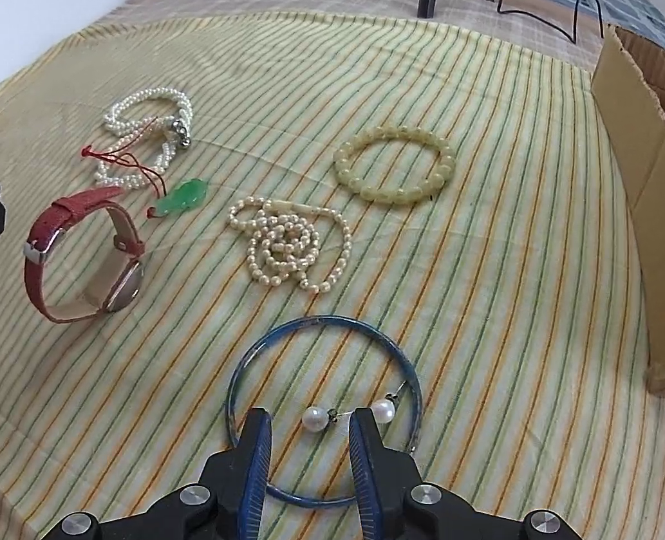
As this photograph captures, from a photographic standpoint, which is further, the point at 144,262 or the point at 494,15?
the point at 494,15

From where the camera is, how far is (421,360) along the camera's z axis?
0.458ft

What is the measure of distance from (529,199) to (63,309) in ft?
0.743

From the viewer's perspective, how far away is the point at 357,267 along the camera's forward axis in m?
0.163

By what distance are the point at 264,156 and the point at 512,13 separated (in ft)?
1.201

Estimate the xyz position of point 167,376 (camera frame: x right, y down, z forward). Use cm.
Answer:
(-6.4, 4.1, 14.1)

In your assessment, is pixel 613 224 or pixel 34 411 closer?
pixel 34 411

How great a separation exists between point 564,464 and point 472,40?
1.025ft

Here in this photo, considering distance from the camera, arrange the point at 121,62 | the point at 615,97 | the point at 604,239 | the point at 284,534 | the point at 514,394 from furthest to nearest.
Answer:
1. the point at 121,62
2. the point at 615,97
3. the point at 604,239
4. the point at 514,394
5. the point at 284,534

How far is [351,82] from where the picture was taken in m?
0.245

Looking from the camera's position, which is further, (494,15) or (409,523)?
(494,15)

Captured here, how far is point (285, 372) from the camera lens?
14.0 centimetres

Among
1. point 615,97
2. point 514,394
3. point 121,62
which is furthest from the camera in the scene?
point 121,62

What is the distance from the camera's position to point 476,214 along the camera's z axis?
0.176 metres

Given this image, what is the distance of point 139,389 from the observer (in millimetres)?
138

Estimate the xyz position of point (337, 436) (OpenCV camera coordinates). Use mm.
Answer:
(2, 57, 127)

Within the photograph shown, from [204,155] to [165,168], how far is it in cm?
2.4

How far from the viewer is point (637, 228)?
0.161 metres

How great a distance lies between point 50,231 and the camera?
0.407ft

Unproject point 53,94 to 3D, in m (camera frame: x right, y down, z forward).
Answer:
(-0.281, -0.193, 0.305)

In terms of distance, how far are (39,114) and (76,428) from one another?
1.053 feet

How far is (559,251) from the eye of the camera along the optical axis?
161 mm

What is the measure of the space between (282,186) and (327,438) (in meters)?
0.120
